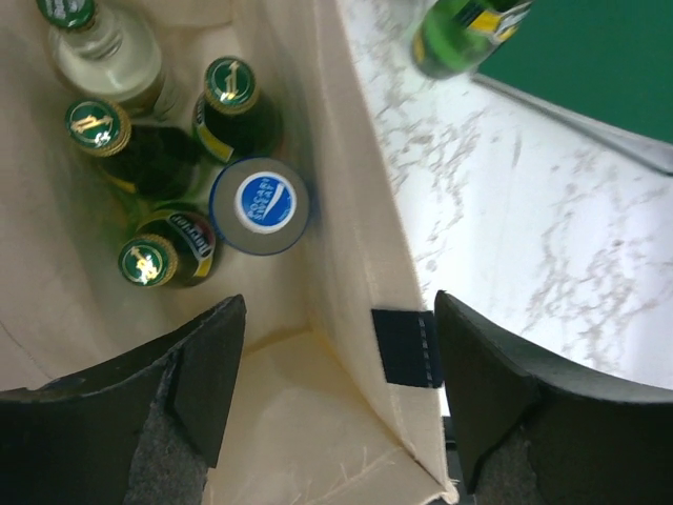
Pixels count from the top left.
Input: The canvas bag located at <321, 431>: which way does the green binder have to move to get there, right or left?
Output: left
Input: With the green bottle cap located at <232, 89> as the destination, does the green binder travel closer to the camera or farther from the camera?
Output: closer
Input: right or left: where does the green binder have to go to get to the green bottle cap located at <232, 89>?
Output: left
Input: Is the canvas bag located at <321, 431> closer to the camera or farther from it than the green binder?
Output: closer
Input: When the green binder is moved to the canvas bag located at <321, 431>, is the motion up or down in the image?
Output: down
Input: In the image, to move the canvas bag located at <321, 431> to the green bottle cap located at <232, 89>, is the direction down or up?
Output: up
